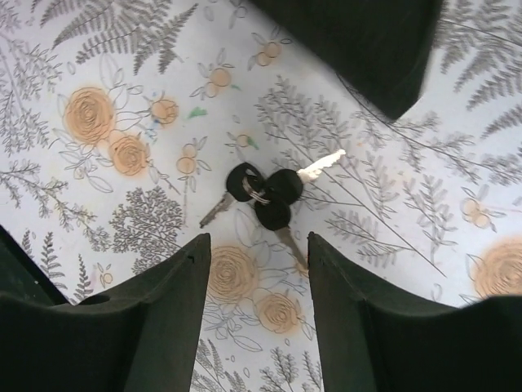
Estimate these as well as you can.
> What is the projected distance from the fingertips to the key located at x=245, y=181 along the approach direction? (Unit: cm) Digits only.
5.7
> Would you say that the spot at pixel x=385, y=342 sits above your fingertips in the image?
no
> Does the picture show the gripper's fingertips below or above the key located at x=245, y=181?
below
